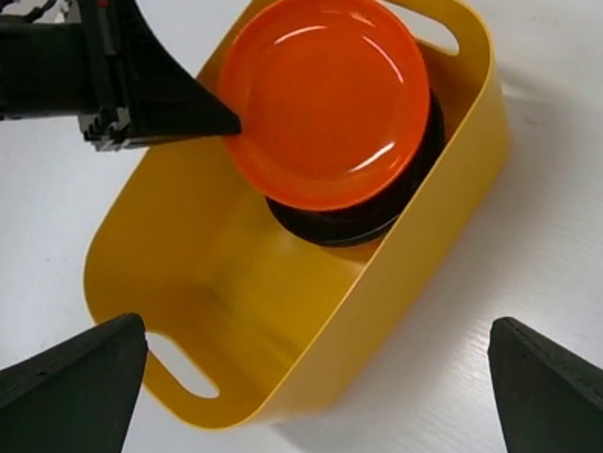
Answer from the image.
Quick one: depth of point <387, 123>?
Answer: Approximately 40.2 cm.
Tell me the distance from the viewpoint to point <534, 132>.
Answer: Roughly 43.1 cm from the viewpoint.
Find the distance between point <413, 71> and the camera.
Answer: It's about 39.3 cm away.
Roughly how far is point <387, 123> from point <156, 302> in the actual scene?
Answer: approx 23.8 cm
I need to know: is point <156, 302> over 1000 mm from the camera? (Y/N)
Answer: N.
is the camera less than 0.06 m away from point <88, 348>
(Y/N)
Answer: N.
